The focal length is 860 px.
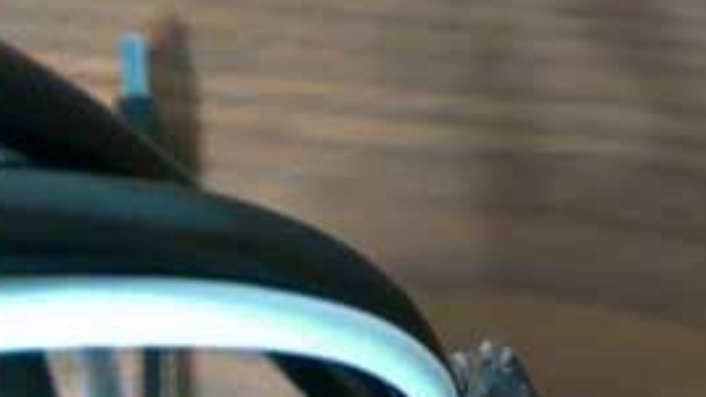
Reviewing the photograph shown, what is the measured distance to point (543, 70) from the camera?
6.57 inches

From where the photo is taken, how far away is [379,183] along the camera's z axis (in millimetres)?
168

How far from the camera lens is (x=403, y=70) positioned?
172mm

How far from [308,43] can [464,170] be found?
0.042 m

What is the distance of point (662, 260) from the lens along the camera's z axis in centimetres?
15.5

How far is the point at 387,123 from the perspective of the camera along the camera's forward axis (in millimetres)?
170

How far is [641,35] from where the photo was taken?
165 mm

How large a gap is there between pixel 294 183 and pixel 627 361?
0.071 m

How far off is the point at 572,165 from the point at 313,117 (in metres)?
0.052

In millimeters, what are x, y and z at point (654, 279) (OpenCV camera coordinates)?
(55, 15, 154)

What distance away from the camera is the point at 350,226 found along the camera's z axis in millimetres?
166

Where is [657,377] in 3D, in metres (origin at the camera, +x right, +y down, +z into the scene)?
(0.054, 0.032, 0.150)

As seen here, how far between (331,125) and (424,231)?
0.094 ft

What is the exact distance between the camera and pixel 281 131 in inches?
6.83

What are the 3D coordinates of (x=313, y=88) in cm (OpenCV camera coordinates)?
(-0.8, -2.2, 17.4)

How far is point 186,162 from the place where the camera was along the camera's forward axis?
0.176 meters

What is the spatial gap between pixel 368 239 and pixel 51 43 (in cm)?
8.2
